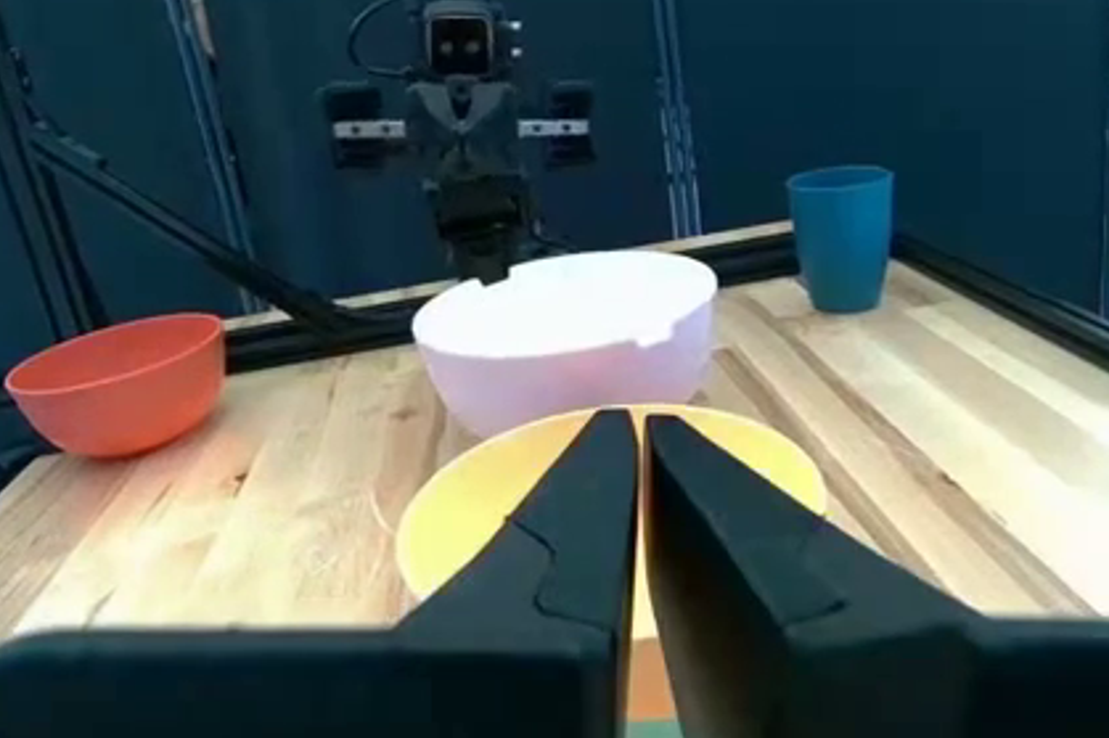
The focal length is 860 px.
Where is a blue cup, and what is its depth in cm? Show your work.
Position in the image: (837, 194)
Edges: (839, 167), (839, 310)
Apparent size = 310 - 167 = 143 px
True size: about 11.4 cm
Depth = focal length * true size / apparent size = 860 * 11.4 / 143 = 68.6 cm
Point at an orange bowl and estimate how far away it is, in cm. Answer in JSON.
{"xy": [115, 390], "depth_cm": 57.5}
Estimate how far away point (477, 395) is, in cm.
46.3
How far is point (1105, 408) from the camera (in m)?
0.473
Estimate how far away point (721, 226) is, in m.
1.712
